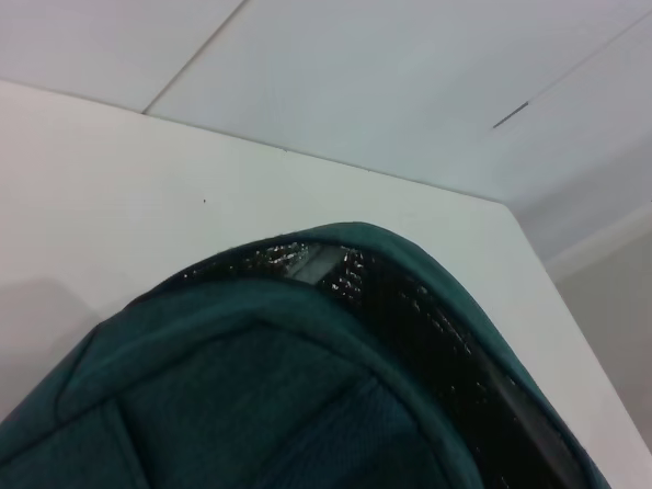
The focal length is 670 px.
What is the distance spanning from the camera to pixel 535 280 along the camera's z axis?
34.29 inches

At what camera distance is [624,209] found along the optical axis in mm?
1195

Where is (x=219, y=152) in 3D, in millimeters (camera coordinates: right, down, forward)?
(-81, -70, 506)

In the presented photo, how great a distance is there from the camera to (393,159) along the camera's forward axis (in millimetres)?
680

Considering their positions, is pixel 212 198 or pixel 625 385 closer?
pixel 212 198

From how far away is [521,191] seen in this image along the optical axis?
91.6cm

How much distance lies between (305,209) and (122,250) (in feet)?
0.652

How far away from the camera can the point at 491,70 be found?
0.586 metres

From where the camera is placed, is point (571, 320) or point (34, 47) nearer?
point (34, 47)

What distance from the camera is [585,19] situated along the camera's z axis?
56.3cm

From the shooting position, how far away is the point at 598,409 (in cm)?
80.2

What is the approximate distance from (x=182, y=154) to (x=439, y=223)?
1.178 ft

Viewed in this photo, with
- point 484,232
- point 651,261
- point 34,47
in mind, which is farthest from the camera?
point 651,261

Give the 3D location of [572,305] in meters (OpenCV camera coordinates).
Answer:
(0.544, 0.135, 1.488)

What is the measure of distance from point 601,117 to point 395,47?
1.252 feet

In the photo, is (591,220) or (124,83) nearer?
(124,83)

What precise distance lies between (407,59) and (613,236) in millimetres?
964

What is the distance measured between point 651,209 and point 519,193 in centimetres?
47.0

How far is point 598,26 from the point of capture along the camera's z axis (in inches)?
22.93

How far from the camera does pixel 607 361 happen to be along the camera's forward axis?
1.449 metres

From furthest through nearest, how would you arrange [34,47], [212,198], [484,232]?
[484,232]
[212,198]
[34,47]

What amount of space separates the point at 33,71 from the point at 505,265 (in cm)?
59.4

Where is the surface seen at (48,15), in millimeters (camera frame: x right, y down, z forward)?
(-149, -123, 361)
